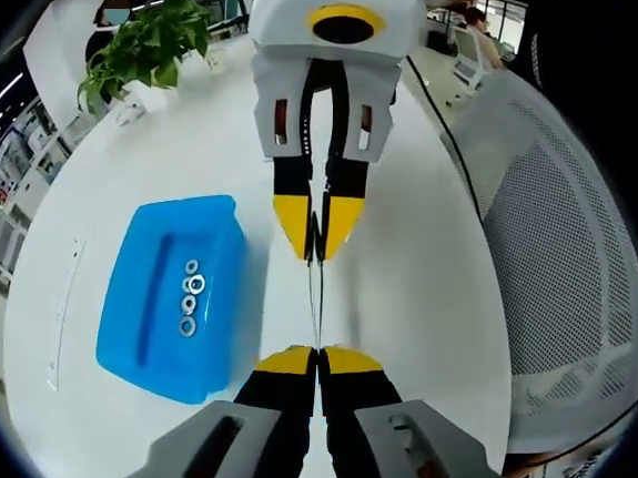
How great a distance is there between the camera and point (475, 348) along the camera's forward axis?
0.16 metres

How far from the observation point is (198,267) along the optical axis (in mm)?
209

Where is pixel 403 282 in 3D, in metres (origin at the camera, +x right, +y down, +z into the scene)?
(0.075, 0.038, 0.197)

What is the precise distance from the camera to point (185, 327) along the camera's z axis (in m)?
0.18

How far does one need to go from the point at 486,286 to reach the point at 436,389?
112 mm

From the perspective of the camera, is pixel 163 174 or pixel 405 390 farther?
pixel 163 174

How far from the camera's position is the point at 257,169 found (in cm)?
28.1

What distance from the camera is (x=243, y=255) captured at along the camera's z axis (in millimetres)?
219

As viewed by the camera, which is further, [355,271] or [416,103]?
[416,103]

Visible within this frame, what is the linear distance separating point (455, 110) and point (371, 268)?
2.33m

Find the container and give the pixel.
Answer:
[123,342]

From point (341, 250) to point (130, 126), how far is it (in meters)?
0.68

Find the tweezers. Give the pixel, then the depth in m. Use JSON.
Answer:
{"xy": [315, 298], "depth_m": 0.194}

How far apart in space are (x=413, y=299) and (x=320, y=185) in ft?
0.51

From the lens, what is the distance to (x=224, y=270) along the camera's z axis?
17.4 centimetres

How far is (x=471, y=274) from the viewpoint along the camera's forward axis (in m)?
0.20

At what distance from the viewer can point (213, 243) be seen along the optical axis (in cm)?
22.4

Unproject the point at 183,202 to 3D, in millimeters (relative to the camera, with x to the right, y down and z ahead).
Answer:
(-125, -34, 190)
